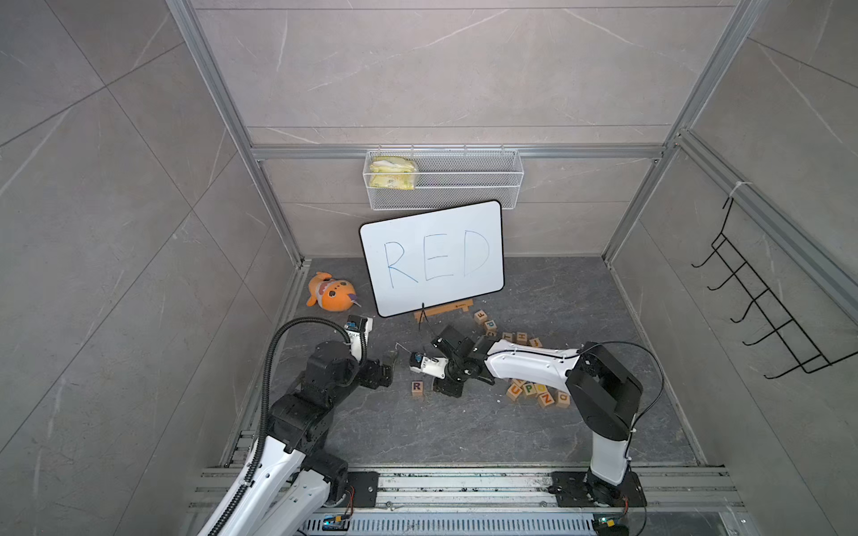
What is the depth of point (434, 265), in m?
0.97
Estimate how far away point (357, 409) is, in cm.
87.6
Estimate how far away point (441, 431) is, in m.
0.84
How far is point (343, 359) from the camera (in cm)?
53.8
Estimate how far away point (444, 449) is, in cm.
81.3
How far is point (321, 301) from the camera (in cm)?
102.2
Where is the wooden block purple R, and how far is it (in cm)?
(418, 387), 88.2 cm
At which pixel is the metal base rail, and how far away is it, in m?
(373, 495), 0.745 m
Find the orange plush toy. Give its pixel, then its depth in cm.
(334, 295), 101.5 cm
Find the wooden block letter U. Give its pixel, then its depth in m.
(514, 391), 0.875 m
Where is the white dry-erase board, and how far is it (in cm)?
(421, 261), 95.3 cm
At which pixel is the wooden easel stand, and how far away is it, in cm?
(464, 306), 103.8 cm
